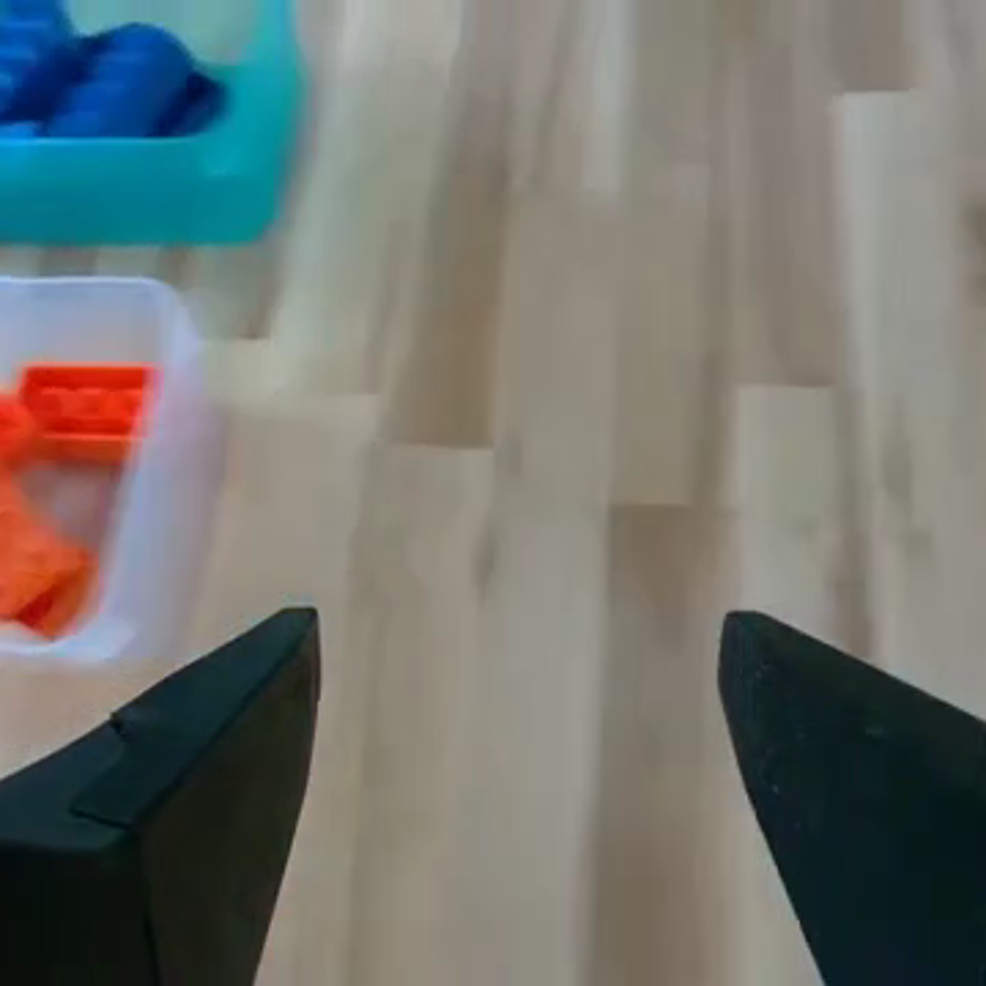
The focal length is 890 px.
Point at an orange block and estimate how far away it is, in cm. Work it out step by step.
Pixel: (80, 398)
Edge pixels: (89, 365), (89, 461)
Apparent span = 461 - 365 = 96 px
Physical span: about 3.6 cm
Distance from the camera = focal length * physical span / apparent span = 890 * 3.6 / 96 = 33.4 cm
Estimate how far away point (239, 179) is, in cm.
33.7
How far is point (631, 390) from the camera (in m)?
0.323
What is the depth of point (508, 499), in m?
0.312
